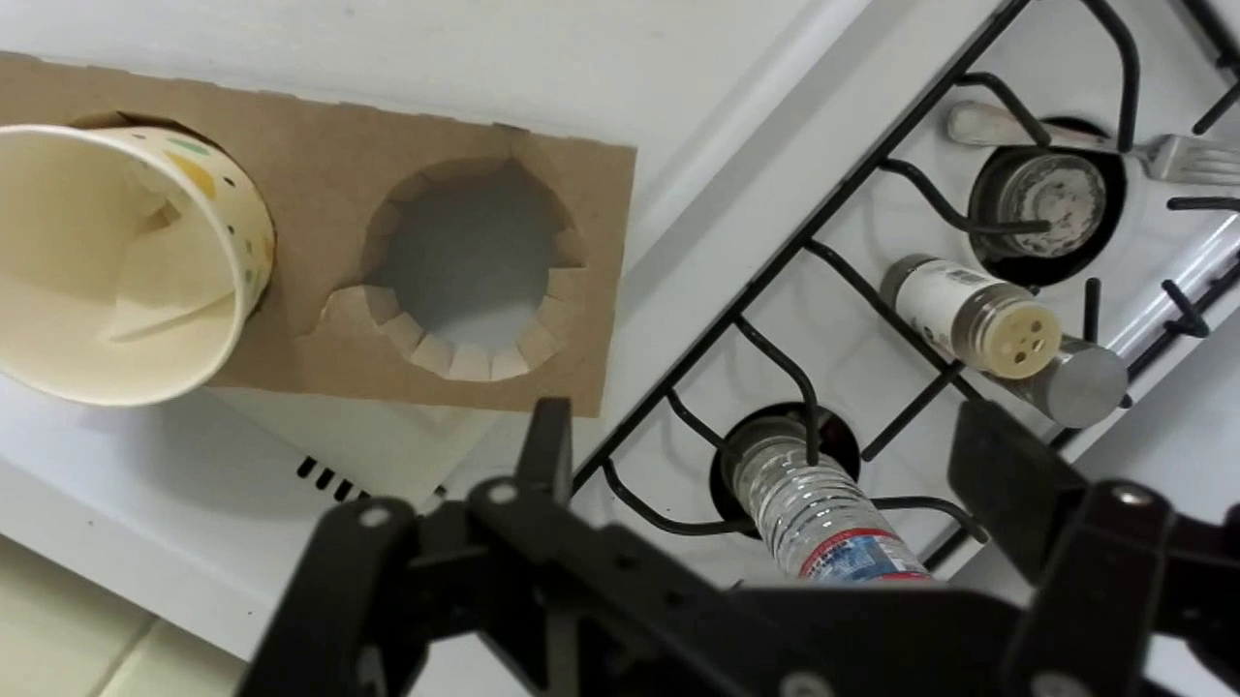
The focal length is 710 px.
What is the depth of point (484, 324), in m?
0.349
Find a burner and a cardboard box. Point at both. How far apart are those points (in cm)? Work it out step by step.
Burner: at (1061, 185), depth ≈ 40.9 cm
Cardboard box: at (337, 158), depth ≈ 24.2 cm
Gap across the image ≈ 35.0 cm
Depth gap = 40.9 - 24.2 = 16.7 cm
Total distance = √(gap across the image² + depth gap²) = √(35.0² + 16.7²) = 38.8 cm
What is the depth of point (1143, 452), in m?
0.483
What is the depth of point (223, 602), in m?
0.312
